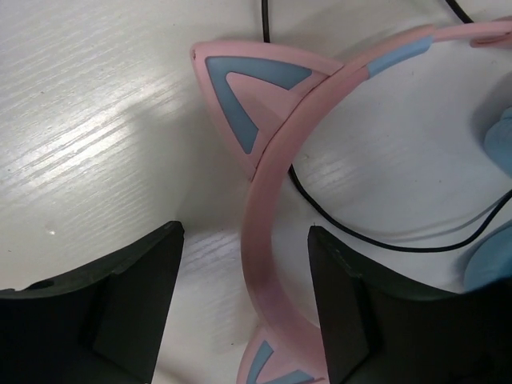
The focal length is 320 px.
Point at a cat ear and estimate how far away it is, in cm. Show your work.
Position in the image: (253, 83)
Edges: (200, 43), (289, 115)
Size in the image = sqrt((289 - 200)^2 + (115 - 43)^2) = 114 px
Physical size: about 3.9 cm
Depth = focal length * physical size / size in the image = 320 * 3.9 / 114 = 10.9 cm
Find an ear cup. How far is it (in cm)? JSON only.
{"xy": [498, 138], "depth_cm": 14.1}
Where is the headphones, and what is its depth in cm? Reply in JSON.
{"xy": [269, 94], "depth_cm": 11.1}
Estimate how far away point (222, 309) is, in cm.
17.2
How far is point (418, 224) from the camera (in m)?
0.172
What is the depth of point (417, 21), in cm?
13.4
